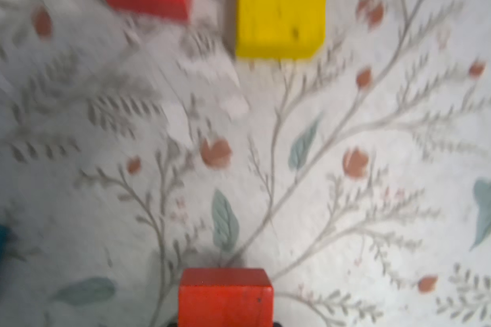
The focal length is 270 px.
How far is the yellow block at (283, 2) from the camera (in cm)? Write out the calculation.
Actual size ≈ 2.9 cm
Opposite edges: (237, 1), (325, 3)
Apparent size = √((325 − 237)² + (3 − 1)²) = 88 px
Distance = focal length × actual size ÷ apparent size = 270 × 2.9 ÷ 88 = 8.9 cm
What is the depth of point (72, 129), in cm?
10.2
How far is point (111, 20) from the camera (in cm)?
10.1
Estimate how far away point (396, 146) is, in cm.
10.8
